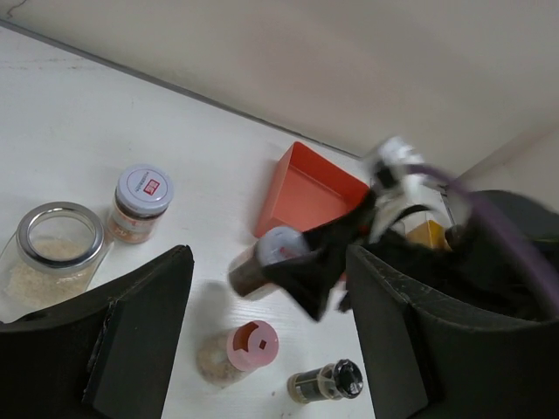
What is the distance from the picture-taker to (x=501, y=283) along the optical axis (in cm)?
22.8

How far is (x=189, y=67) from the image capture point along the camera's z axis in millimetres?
598

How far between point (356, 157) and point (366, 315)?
29.47 inches

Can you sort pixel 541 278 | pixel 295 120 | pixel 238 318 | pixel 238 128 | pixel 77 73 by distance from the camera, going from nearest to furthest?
pixel 541 278
pixel 238 318
pixel 77 73
pixel 238 128
pixel 295 120

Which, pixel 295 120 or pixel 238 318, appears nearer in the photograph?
pixel 238 318

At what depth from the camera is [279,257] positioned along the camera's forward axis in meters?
0.350

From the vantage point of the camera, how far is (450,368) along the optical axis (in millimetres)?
58

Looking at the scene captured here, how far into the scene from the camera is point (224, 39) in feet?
1.840

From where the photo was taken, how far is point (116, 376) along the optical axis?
8.1 cm

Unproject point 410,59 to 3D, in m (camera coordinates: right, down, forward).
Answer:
(0.236, -0.285, 0.625)

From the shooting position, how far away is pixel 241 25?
0.544 metres

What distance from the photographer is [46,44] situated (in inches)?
20.37

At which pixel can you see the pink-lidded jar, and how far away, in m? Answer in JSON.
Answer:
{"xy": [236, 351], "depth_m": 0.346}

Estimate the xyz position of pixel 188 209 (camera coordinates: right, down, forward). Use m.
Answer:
(-0.139, -0.007, 0.507)

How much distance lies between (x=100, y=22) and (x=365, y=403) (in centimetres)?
70.4

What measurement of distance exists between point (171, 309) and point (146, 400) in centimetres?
3.0

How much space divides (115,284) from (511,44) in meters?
0.771

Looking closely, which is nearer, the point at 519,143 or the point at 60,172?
the point at 60,172
